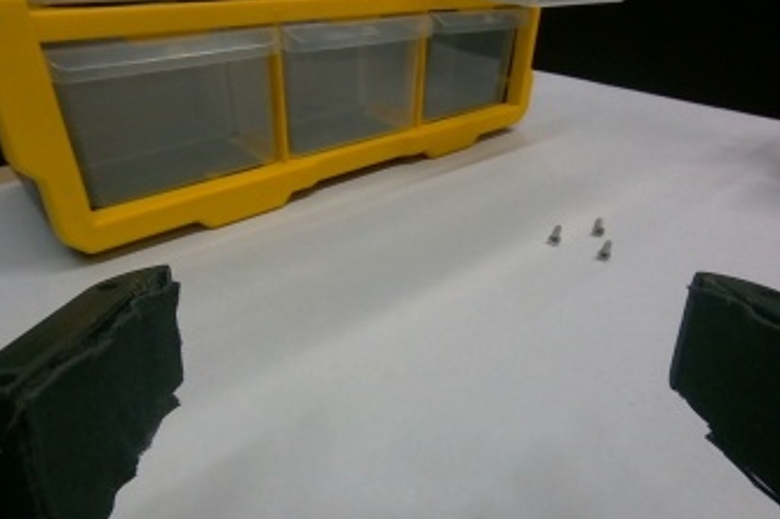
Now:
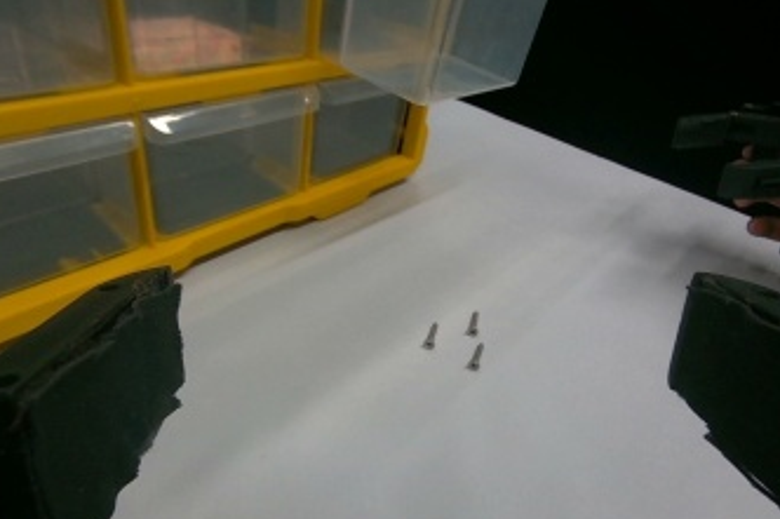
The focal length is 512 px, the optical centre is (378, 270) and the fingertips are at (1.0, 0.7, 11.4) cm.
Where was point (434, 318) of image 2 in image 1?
[557, 223]
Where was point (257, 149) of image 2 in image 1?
[369, 98]
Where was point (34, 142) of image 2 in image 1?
[194, 39]
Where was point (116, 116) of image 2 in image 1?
[259, 24]
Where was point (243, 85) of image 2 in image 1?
[366, 8]
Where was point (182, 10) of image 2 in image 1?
out of view
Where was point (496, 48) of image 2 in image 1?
out of view
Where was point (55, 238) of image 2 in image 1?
[199, 158]
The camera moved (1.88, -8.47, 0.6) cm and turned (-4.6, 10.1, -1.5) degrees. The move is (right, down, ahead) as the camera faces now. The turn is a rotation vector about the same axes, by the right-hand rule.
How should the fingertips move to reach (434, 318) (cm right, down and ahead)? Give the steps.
Match in image 1: (557, 223)
Lens distortion: small
With the camera's turn undone = (557, 223) rotated by (4.6, -10.1, 1.5) degrees = (464, 187)
Parallax in y = 187 - 318 = -131 px
Pixels from centre = 187 - 270 = -83 px
Depth = (focal length * move down - pixels from centre * move ahead) / parallax = (512 * (-8.47) - (-83) * 0.6) / (-131) = (-4336.64 - (-49.8)) / (-131) = -4286.84 / (-131) = 32.7 cm
Right of the camera = (x - centre x) * depth / focal length = (434 - 378) * 32.7 / 512 = 3.6 cm
Down from the camera = (y - centre y) * depth / focal length = (318 - 270) * 32.7 / 512 = 3.1 cm
From the fingertips = (right, down, depth) - fingertips = (3.6, 3.1, 32.7) - (1.0, 0.7, 11.4) = (2.6, 2.4, 21.3) cm
Would the fingertips close on that exact spot? no
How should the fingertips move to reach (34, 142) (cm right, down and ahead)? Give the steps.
Match in image 1: (194, 39)
Lens distortion: small
With the camera's turn undone = (194, 39) rotated by (4.6, -10.1, 1.5) degrees = (81, -42)
Parallax in y = -42 - 142 = -184 px
Pixels from centre = -42 - 270 = -312 px
Depth = (focal length * move down - pixels from centre * move ahead) / parallax = (512 * (-8.47) - (-312) * 0.6) / (-184) = (-4336.64 - (-187.2)) / (-184) = -4149.44 / (-184) = 22.6 cm
Right of the camera: about -15.4 cm
Down from the camera: about -5.8 cm
From the fingertips = (right, down, depth) - fingertips = (-15.4, -5.8, 22.6) - (1.0, 0.7, 11.4) = (-16.4, -6.5, 11.2) cm
Would the fingertips close on that exact spot? no
